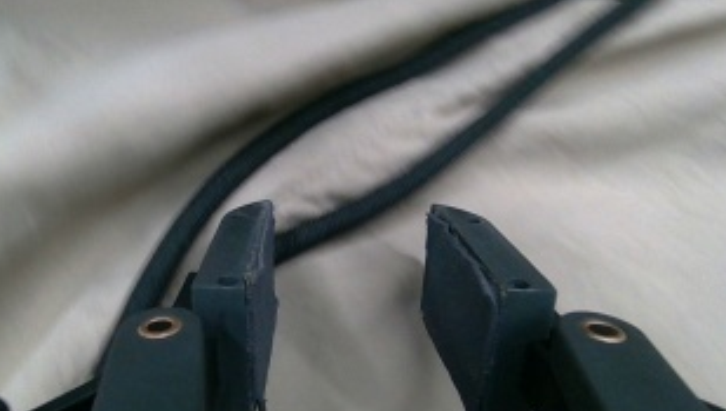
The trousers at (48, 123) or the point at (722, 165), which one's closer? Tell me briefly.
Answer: That would be the trousers at (48, 123).
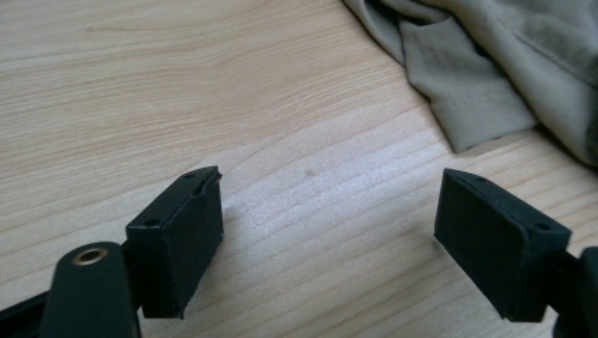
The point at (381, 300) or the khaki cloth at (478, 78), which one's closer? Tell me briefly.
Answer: That would be the point at (381, 300).
